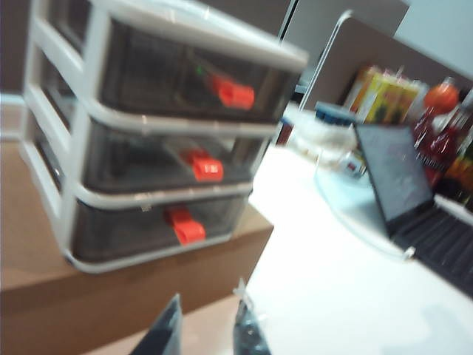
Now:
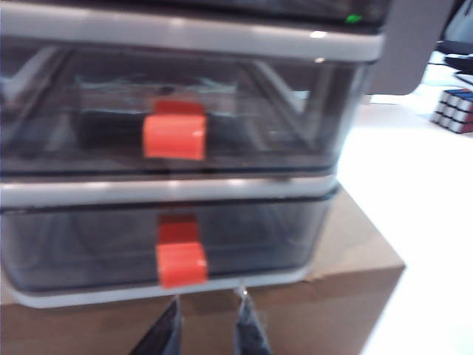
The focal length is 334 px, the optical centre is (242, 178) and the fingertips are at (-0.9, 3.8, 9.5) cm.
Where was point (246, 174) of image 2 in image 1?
[220, 185]
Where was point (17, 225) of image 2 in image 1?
[98, 220]
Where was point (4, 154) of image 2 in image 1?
[102, 179]
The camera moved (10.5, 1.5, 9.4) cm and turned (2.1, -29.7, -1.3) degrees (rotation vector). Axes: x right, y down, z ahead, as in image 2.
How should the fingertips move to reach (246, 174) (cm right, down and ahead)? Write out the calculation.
Same point in image 1: (220, 185)
Lens distortion: small
With the camera's turn undone = (220, 185) rotated by (-2.1, 29.7, 1.3) degrees = (404, 201)
Disparity in x = 404 - 246 = 158 px
Pixels from centre = 404 - 242 = 162 px
Depth = (focal length * move right - pixels from centre * move ahead) / disparity = (334 * 10.5 - 162 * 9.4) / 158 = (3507 - 1522.8) / 158 = 1984.2 / 158 = 12.6 cm
Right of the camera = (x - centre x) * depth / focal length = (246 - 242) * 12.6 / 334 = 0.2 cm
Down from the camera = (y - centre y) * depth / focal length = (174 - 178) * 12.6 / 334 = -0.2 cm
From the fingertips = (right, down, depth) - fingertips = (0.2, -0.2, 12.6) - (-0.9, 3.8, 9.5) = (1.1, -4.0, 3.1) cm
If I closed now, would that point be between the fingertips? no
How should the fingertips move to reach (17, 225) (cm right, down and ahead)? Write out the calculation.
Same point in image 1: (98, 220)
Lens distortion: small
With the camera's turn undone = (98, 220) rotated by (-2.1, 29.7, 1.3) degrees = (278, 228)
Disparity in x = 278 - 17 = 261 px
Pixels from centre = 278 - 242 = 36 px
Depth = (focal length * move right - pixels from centre * move ahead) / disparity = (334 * 10.5 - 36 * 9.4) / 261 = (3507 - 338.4) / 261 = 3168.6 / 261 = 12.1 cm
Right of the camera = (x - centre x) * depth / focal length = (17 - 242) * 12.1 / 334 = -8.2 cm
Down from the camera = (y - centre y) * depth / focal length = (225 - 178) * 12.1 / 334 = 1.7 cm
From the fingertips = (right, down, depth) - fingertips = (-8.2, 1.7, 12.1) - (-0.9, 3.8, 9.5) = (-7.3, -2.1, 2.6) cm
If I closed now, would that point be between the fingertips? no
